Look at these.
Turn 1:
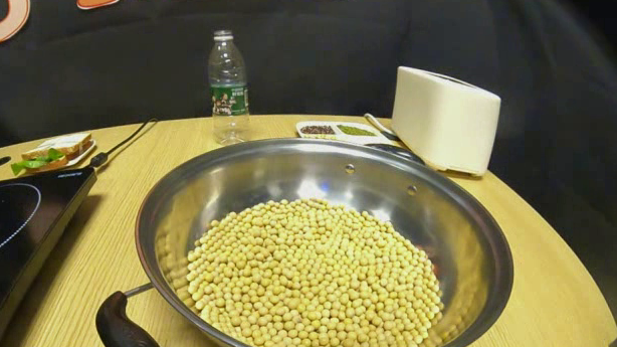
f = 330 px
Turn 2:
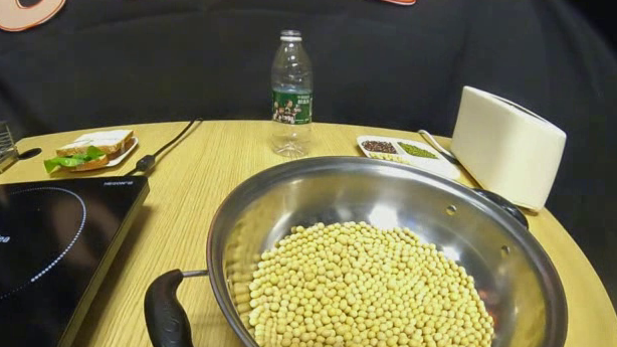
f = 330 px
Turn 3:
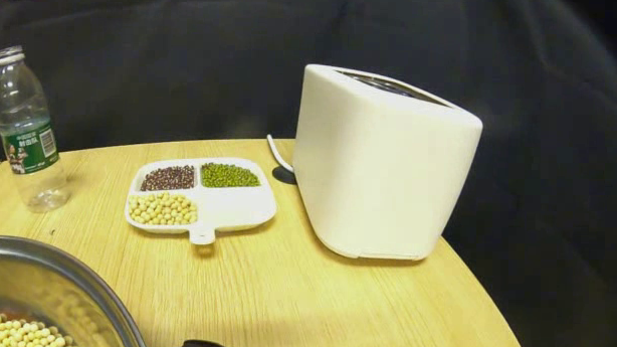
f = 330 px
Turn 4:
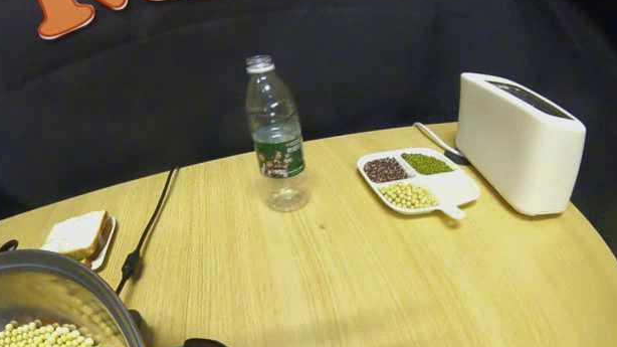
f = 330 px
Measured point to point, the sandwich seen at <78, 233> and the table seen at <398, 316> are 16.1 inches apart.
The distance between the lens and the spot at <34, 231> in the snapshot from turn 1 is 7.7 inches.
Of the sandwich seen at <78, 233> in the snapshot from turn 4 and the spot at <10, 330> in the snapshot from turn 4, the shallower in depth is the spot at <10, 330> in the snapshot from turn 4.
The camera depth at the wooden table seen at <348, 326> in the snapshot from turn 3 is 7.9 inches.
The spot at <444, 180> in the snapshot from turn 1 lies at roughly 11.1 inches from the camera.
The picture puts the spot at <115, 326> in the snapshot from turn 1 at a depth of 4.4 inches.
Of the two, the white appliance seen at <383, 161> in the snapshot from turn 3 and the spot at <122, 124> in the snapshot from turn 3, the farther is the spot at <122, 124> in the snapshot from turn 3.
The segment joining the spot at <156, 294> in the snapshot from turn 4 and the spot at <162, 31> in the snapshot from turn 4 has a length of 19.4 inches.
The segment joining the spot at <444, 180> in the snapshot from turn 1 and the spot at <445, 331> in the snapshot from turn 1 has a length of 5.9 inches.
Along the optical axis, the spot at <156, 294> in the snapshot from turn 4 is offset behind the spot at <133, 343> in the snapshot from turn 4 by 7.6 inches.
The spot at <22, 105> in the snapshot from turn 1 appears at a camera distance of 23.3 inches.
